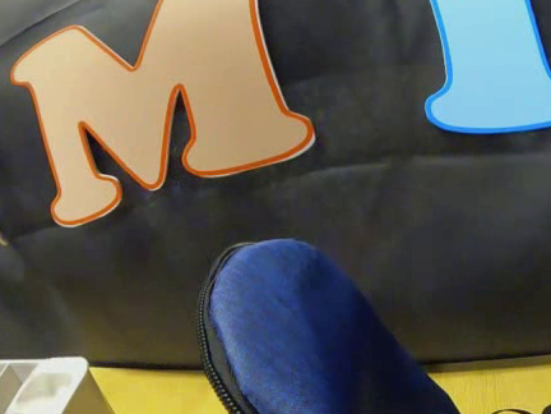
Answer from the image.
Input: From the camera's viewpoint, is the spot at [244, 35] closer in than the spot at [88, 110]? Format: JSON
Output: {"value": true}
Input: Find the distance between the spot at [517, 214] and the camera. [inches] Round it. Format: JSON
Output: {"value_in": 14}
Input: what is distance of the spot at [249, 19] to the camera
[inches] Round it. Format: JSON
Output: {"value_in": 16}
